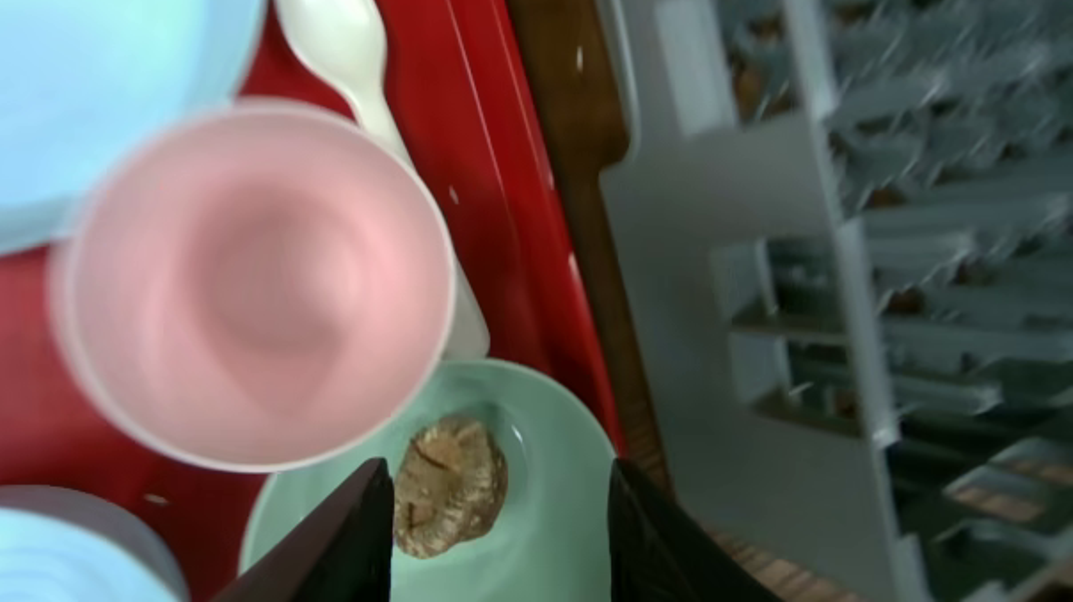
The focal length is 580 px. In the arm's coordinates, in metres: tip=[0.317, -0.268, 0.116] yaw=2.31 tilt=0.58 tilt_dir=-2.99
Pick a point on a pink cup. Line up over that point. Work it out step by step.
Pink cup: at (253, 272)
Going straight down, the gripper lands at: (392, 384)
Error right in the image ~ -0.046 m
Error up in the image ~ 0.038 m
Image right, in the arm's axes = (cos(yaw), sin(yaw)) = (cos(2.31), sin(2.31)) = (-0.674, 0.739)
Image up, in the arm's axes = (-sin(yaw), cos(yaw)) = (-0.739, -0.674)
Move = error right * image right + error up * image up = -0.046 * (-0.674, 0.739) + 0.038 * (-0.739, -0.674) = (0.003, -0.060) m
Goal = tip + move = (0.317, -0.268) + (0.003, -0.060) = (0.320, -0.328) m
Length of the move = sqrt(0.003**2 + (-0.060)**2) = 0.060 m
Lined up already (within 0.02 m)? 0.060 >= 0.02, so no
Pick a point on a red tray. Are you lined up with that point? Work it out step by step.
Red tray: at (20, 432)
Going straight down, the gripper lands at: (392, 384)
Error right in the image ~ -0.110 m
Error up in the image ~ -0.011 m
Image right, in the arm's axes = (cos(yaw), sin(yaw)) = (cos(2.31), sin(2.31)) = (-0.674, 0.739)
Image up, in the arm's axes = (-sin(yaw), cos(yaw)) = (-0.739, -0.674)
Move = error right * image right + error up * image up = -0.110 * (-0.674, 0.739) + (-0.011) * (-0.739, -0.674) = (0.082, -0.074) m
Goal = tip + move = (0.317, -0.268) + (0.082, -0.074) = (0.399, -0.342) m
Length of the move = sqrt(0.082**2 + (-0.074)**2) = 0.110 m
Lined up (within 0.02 m)? 0.110 >= 0.02, so no
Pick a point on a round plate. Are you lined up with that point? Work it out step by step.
Round plate: at (91, 50)
Going straight down, the gripper lands at: (392, 384)
Error right in the image ~ -0.093 m
Error up in the image ~ 0.105 m
Image right, in the arm's axes = (cos(yaw), sin(yaw)) = (cos(2.31), sin(2.31)) = (-0.674, 0.739)
Image up, in the arm's axes = (-sin(yaw), cos(yaw)) = (-0.739, -0.674)
Move = error right * image right + error up * image up = -0.093 * (-0.674, 0.739) + 0.105 * (-0.739, -0.674) = (-0.015, -0.139) m
Goal = tip + move = (0.317, -0.268) + (-0.015, -0.139) = (0.302, -0.407) m
Length of the move = sqrt((-0.015)**2 + (-0.139)**2) = 0.140 m
Lined up (within 0.02 m)? 0.140 >= 0.02, so no
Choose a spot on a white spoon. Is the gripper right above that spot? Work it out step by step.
White spoon: at (324, 0)
Going straight down, the gripper lands at: (392, 384)
Error right in the image ~ -0.026 m
Error up in the image ~ 0.128 m
Image right, in the arm's axes = (cos(yaw), sin(yaw)) = (cos(2.31), sin(2.31)) = (-0.674, 0.739)
Image up, in the arm's axes = (-sin(yaw), cos(yaw)) = (-0.739, -0.674)
Move = error right * image right + error up * image up = -0.026 * (-0.674, 0.739) + 0.128 * (-0.739, -0.674) = (-0.077, -0.105) m
Goal = tip + move = (0.317, -0.268) + (-0.077, -0.105) = (0.240, -0.373) m
Length of the move = sqrt((-0.077)**2 + (-0.105)**2) = 0.130 m
Lined up (within 0.02 m)? 0.130 >= 0.02, so no
